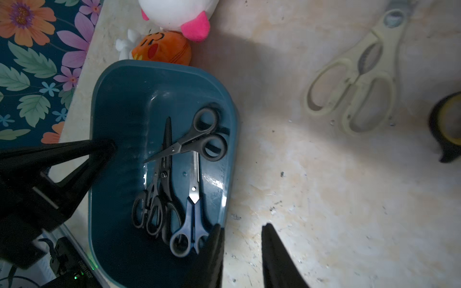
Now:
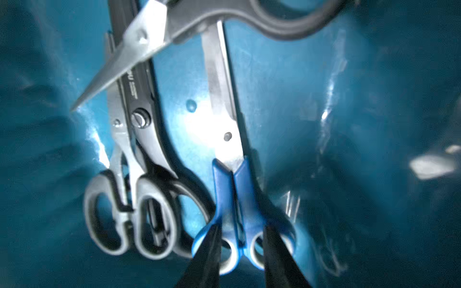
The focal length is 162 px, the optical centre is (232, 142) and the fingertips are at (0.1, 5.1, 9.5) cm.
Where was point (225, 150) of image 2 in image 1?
[192, 193]
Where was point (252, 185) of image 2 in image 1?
[201, 211]
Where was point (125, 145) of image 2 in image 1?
[155, 182]
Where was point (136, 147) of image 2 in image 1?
[159, 184]
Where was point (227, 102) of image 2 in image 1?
[196, 176]
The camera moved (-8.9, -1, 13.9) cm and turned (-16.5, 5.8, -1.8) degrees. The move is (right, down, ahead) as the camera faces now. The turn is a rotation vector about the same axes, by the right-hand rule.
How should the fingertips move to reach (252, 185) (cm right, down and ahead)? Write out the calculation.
In image 1: (201, 211)
Lens distortion: small
With the camera's turn undone = (201, 211) rotated by (16.5, -5.8, 1.8) degrees = (185, 160)
Shift in x = 185 − 252 = -67 px
Pixels from centre = 185 − 232 = -47 px
Depth = (focal length × move right − pixels from centre × move ahead) / shift = (162 × (-8.9) − (-47) × 13.9) / (-67) = (-1441.8 − (-653.3)) / (-67) = -788.5 / (-67) = 11.8 cm
Right of the camera ≈ 1.4 cm
Down from the camera ≈ 2.9 cm
From the fingertips = (right, down, depth) − fingertips = (1.4, 2.9, 11.8) − (0.1, 5.1, 9.5) = (1.3, -2.2, 2.3) cm
Between the fingers? no
